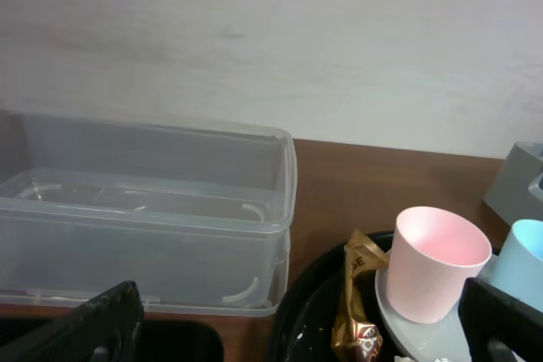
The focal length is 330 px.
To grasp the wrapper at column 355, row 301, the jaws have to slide right.
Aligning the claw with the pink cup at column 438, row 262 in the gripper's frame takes 0.104 meters right and 0.092 meters down.
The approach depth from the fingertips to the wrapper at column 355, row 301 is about 0.135 meters.
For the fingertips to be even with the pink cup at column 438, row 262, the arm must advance 0.125 meters.
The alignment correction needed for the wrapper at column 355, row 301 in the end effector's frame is 0.045 meters right and 0.142 meters down.
